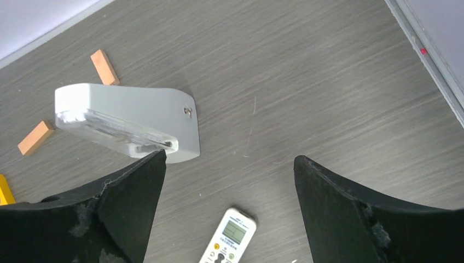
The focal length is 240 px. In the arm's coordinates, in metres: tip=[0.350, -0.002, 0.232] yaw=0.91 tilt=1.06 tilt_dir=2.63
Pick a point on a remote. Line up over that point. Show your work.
Remote: at (236, 229)
Going straight down, the gripper lands at: (268, 165)
Error right in the picture ≈ -0.046 m
Error up in the picture ≈ -0.090 m
Picture right, in the arm's axes = (cos(yaw), sin(yaw)) = (cos(0.91), sin(0.91)) = (0.614, 0.790)
Picture up, in the arm's axes = (-sin(yaw), cos(yaw)) = (-0.790, 0.614)
Move = error right · picture right + error up · picture up = -0.046 · (0.614, 0.790) + (-0.090) · (-0.790, 0.614) = (0.043, -0.092) m
New position = tip + move = (0.350, -0.002) + (0.043, -0.092) = (0.393, -0.094) m
Distance to move = √(0.043² + (-0.092)²) = 0.102 m
Already lined up (within 0.02 m)? 0.102 ≥ 0.02, so no
